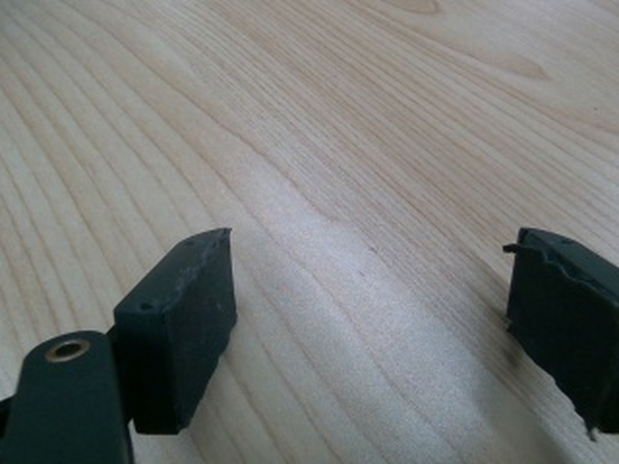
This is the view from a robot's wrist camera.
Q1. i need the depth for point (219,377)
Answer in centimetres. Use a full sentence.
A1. The estimated depth of point (219,377) from the camera is 9.9 centimetres.

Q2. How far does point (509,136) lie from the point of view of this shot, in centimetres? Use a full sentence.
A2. The distance from the camera to point (509,136) is 13.0 centimetres.

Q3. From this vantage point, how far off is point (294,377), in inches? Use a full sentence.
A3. Measured from the camera, point (294,377) is 3.8 inches away.

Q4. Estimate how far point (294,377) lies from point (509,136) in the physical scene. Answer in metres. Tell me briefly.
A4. Straight-line distance, point (509,136) to point (294,377): 0.098 metres.

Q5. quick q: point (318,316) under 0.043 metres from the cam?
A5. no

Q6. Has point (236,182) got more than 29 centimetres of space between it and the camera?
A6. no

